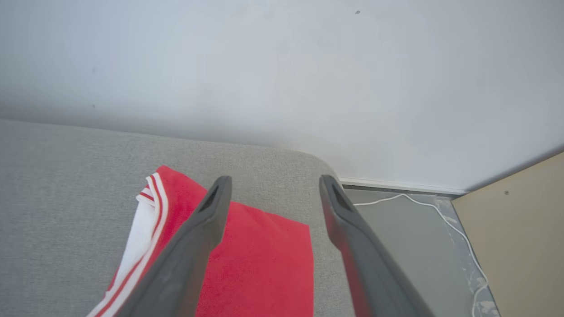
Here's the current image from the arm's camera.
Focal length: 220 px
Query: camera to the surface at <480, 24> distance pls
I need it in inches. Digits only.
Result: 11.8
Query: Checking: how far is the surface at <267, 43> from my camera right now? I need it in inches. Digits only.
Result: 12.2
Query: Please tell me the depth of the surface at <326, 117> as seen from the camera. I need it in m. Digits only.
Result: 0.443
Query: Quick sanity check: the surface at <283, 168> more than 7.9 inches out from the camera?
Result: Yes.
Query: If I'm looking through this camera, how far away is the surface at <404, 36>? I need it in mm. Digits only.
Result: 311
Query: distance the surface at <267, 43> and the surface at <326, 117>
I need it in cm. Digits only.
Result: 18.9
